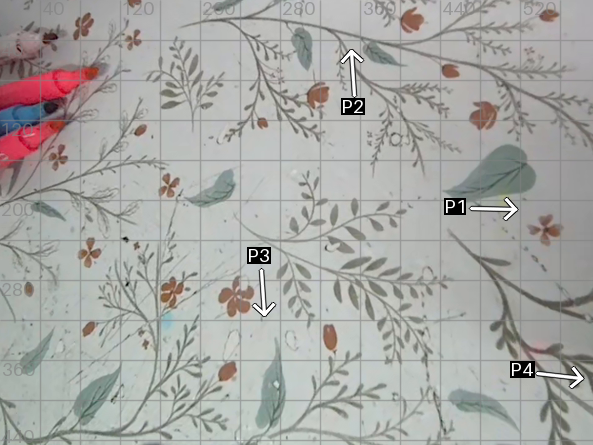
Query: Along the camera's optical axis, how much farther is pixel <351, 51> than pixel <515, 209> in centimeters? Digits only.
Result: 4.5
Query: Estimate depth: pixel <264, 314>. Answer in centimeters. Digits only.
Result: 25.1
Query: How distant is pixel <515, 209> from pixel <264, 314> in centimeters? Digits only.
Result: 11.2
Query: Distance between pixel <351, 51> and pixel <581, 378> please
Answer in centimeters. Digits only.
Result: 15.7
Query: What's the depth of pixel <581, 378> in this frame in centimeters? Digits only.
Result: 19.3
